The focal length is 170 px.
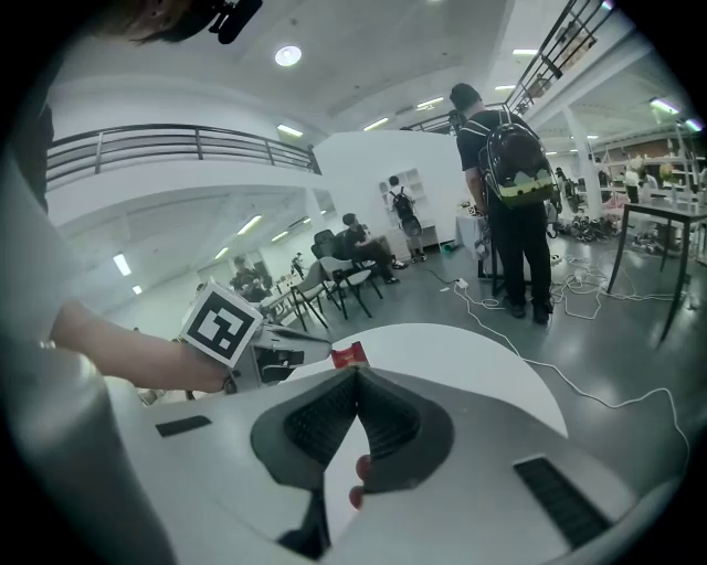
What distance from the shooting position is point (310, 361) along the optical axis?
0.693ft

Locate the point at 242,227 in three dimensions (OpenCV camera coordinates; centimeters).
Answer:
(-319.3, -150.2, 403.2)

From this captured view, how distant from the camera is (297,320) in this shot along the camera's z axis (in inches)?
112.99

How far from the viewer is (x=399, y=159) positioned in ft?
11.17

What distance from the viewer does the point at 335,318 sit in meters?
2.28

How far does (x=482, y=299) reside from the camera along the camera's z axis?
1.44 m

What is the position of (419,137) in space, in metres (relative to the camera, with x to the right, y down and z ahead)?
(1.518, -3.444, 3.085)

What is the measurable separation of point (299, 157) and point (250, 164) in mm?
2141

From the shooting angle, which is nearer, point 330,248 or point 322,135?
point 330,248

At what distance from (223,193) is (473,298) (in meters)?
4.32

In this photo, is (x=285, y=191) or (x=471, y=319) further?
(x=285, y=191)

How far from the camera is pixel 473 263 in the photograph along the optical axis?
2.29m

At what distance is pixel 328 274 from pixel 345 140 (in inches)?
159.10

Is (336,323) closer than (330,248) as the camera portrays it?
Yes

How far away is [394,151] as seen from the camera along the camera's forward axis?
336.9 centimetres

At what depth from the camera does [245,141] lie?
241.7cm

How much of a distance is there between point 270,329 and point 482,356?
366mm

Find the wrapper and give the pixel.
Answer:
(348, 355)
